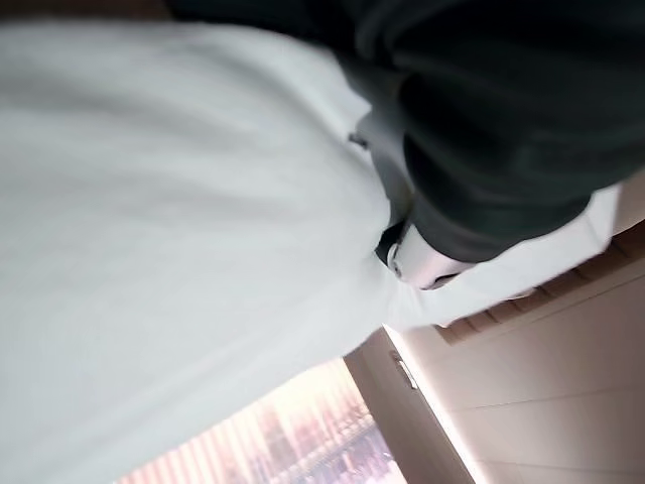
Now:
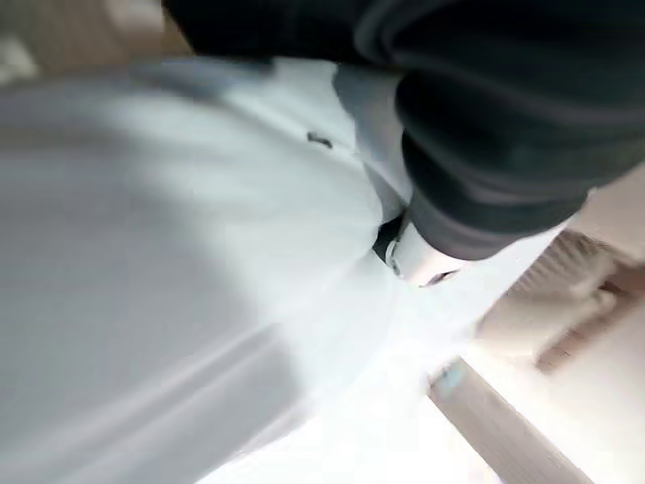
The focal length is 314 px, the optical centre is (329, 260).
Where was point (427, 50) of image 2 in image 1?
on the gripper
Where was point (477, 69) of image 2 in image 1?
on the gripper
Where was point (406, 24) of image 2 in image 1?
on the gripper
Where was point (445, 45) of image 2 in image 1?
on the gripper
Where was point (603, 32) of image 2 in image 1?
on the gripper
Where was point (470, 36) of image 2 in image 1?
on the gripper
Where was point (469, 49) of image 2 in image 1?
on the gripper
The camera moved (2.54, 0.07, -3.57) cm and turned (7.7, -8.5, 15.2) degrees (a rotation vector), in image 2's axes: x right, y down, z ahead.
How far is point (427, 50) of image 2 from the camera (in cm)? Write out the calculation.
Same point in image 1: it moves with the camera, so can't triangulate
Depth ≈ 7.4 cm
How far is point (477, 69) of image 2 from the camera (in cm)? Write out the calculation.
Same point in image 1: it moves with the camera, so can't triangulate
Depth ≈ 7.3 cm
